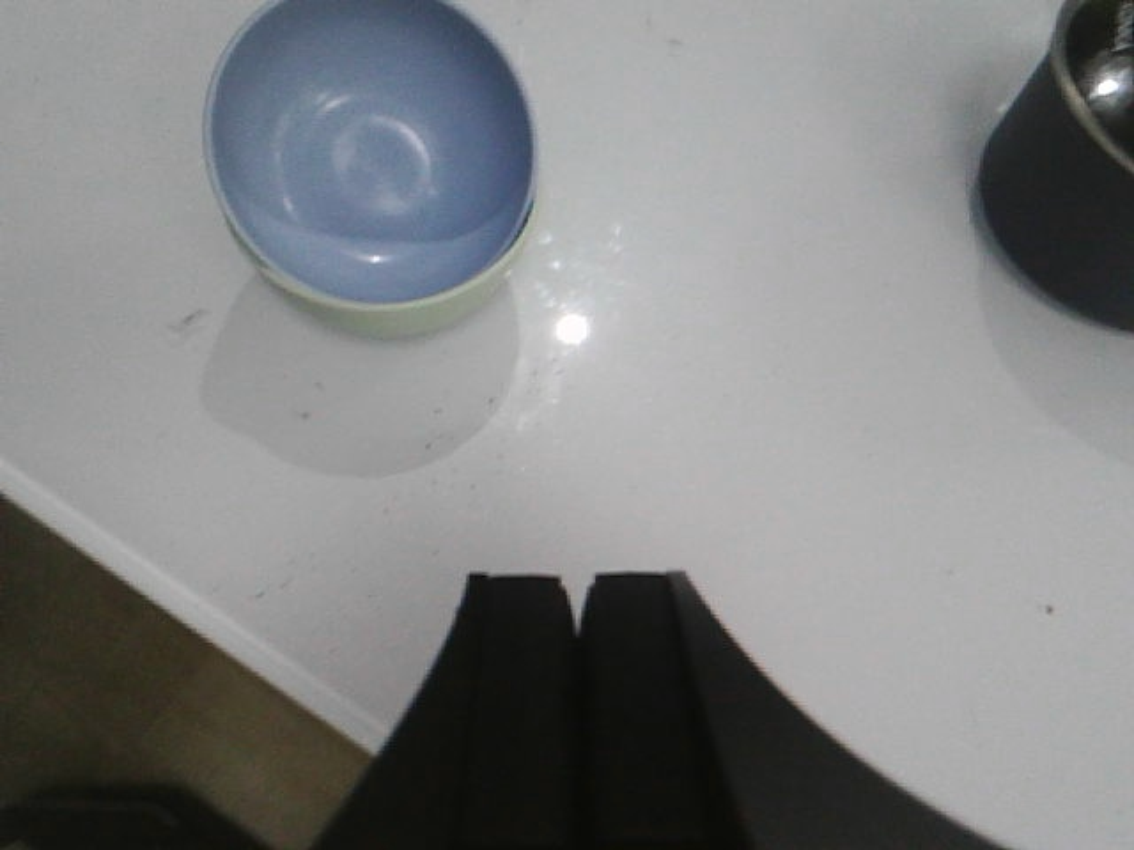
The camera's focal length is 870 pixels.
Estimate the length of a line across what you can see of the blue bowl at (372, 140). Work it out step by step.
Physical span ≈ 13.4 cm
Edge pixels: (206, 156), (534, 156)
Span in pixels = 534 - 206 = 328 px
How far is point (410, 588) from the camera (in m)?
0.357
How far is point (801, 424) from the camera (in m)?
0.406
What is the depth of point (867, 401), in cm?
41.4
